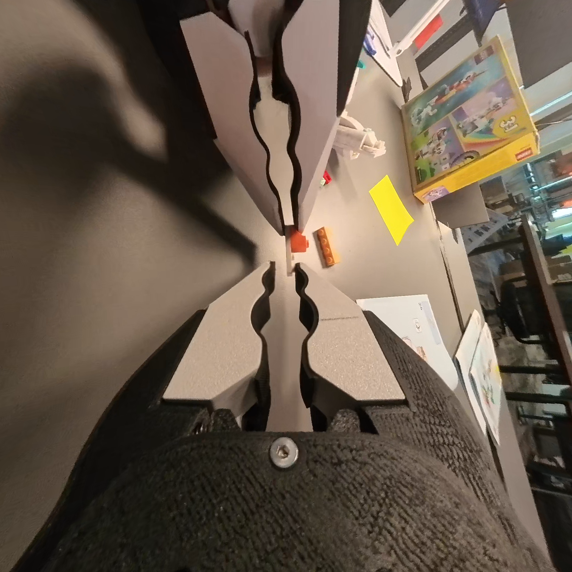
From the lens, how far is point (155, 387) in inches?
2.65

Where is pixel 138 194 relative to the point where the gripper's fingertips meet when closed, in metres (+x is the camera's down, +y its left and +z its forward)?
(-0.032, 0.073, -0.034)

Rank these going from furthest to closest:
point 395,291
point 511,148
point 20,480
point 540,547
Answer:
point 540,547 → point 511,148 → point 395,291 → point 20,480

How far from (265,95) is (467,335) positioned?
1.423 ft

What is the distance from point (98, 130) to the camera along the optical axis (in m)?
0.114

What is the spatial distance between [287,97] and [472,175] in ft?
1.175

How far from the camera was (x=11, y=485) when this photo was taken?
0.075 metres

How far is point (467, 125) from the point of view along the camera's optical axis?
0.345 m

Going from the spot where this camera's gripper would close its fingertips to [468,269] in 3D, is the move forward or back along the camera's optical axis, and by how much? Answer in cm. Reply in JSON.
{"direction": "forward", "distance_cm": 36.0}

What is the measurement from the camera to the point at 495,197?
4487 mm

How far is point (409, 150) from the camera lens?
411mm

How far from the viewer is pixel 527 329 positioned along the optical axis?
7.596 ft

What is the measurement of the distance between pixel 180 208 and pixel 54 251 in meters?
0.058

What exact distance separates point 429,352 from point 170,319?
0.279 metres

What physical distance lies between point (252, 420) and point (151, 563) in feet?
0.319

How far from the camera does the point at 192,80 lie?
104mm

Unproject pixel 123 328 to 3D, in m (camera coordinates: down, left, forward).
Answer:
(0.018, 0.069, 0.102)

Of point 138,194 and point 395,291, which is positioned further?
point 395,291

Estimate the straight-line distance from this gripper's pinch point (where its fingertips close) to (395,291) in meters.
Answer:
0.175

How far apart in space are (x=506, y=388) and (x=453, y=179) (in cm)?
423.0

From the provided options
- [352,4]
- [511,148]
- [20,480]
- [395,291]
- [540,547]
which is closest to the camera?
[20,480]

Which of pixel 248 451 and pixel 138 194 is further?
pixel 138 194

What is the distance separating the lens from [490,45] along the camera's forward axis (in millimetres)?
350

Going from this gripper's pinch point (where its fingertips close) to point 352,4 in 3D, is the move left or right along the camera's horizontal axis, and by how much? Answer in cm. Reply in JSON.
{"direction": "right", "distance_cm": 2.7}

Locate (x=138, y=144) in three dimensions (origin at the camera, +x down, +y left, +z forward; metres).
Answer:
(-0.073, 0.076, 0.124)

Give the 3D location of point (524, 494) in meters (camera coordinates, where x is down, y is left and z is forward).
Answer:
(0.355, -0.406, 0.408)

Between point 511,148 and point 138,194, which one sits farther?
point 511,148
